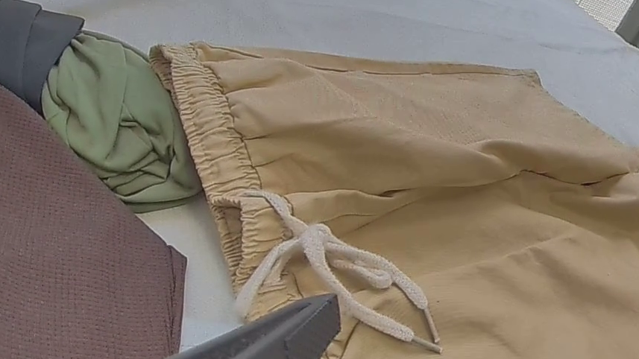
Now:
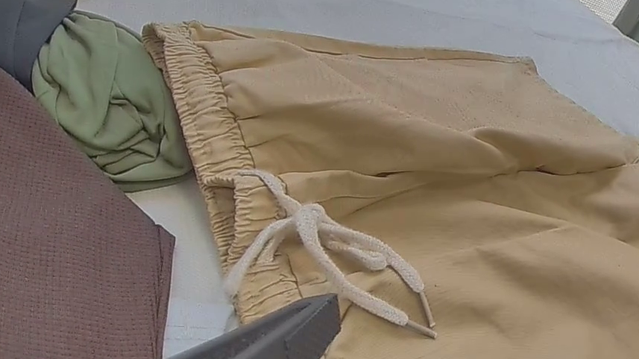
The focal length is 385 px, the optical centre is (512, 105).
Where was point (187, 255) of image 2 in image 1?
[198, 275]
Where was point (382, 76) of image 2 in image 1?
[386, 93]
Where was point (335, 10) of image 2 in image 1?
[339, 24]
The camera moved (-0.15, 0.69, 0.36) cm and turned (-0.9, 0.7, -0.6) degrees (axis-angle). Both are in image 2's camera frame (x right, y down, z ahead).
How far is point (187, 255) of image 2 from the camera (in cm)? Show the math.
Match in image 1: (198, 275)
Lens distortion: too large to triangulate
Depth: about 14.8 cm
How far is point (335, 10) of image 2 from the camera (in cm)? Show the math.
Match in image 1: (339, 24)
Lens distortion: too large to triangulate
Depth: about 42.4 cm
